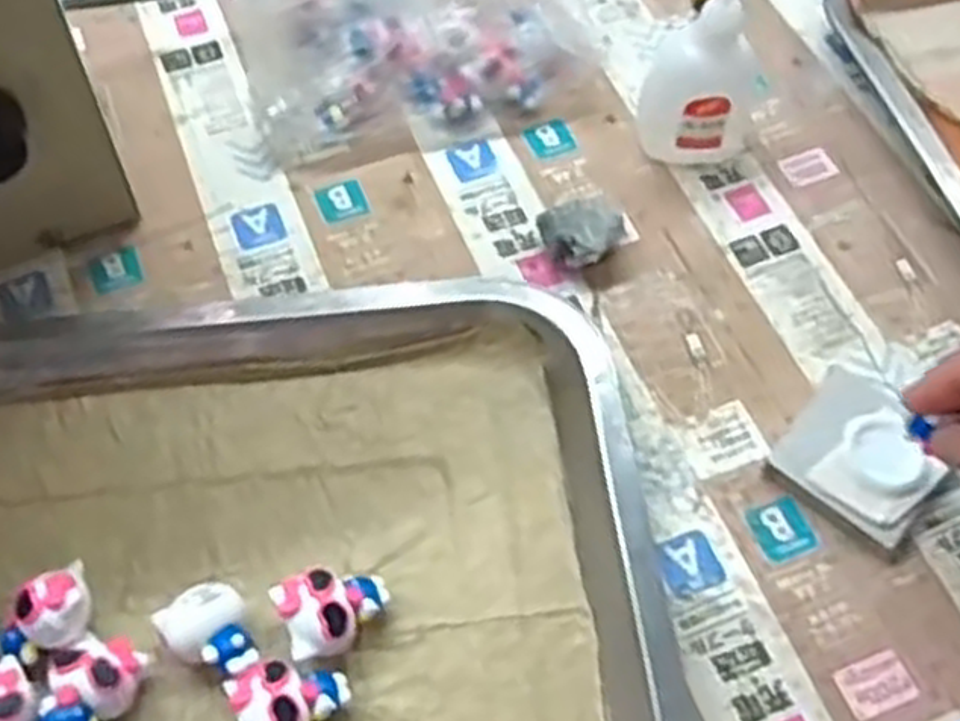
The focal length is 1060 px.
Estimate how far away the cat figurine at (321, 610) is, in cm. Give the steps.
Edges: (268, 595), (389, 594)
Real span ≈ 3.8 cm
Span in pixels = √((389 − 268)² + (595 − 594)²) = 121 px
Depth = focal length × real span / span in pixels = 1060 × 3.8 / 121 = 33.3 cm
